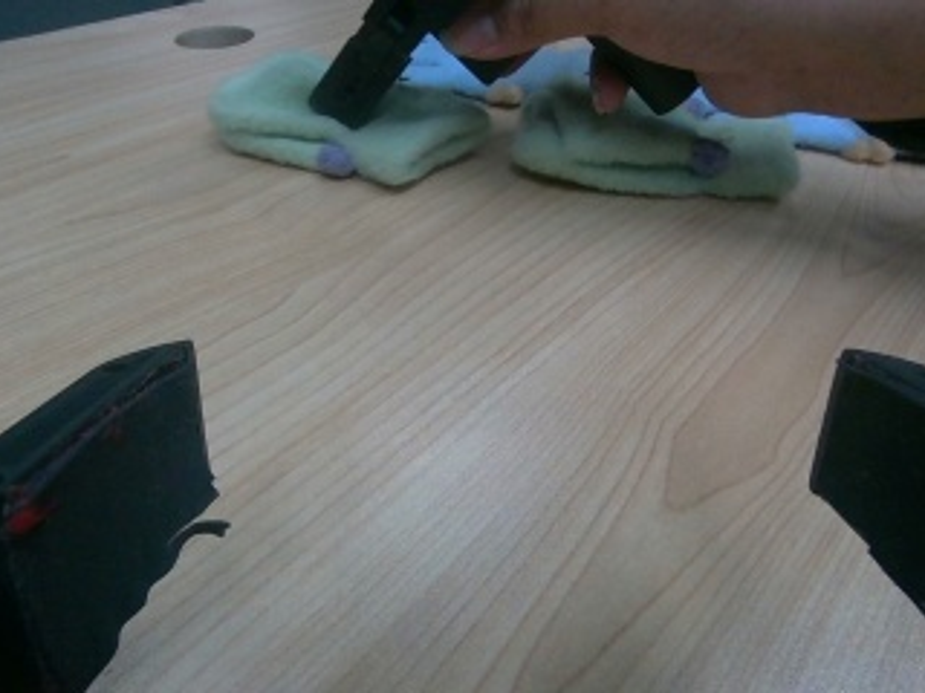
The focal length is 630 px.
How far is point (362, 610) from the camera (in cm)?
12.7
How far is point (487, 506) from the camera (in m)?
0.146
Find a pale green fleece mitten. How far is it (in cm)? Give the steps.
Position in the image: (426, 128)
Endpoints: (216, 89), (468, 152)
Span in pixels = sqrt((468 - 216)^2 + (152 - 89)^2) = 260 px
Real span ≈ 11.4 cm
Distance from the camera = focal length * real span / span in pixels = 630 * 11.4 / 260 = 27.6 cm
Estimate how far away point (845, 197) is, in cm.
26.1
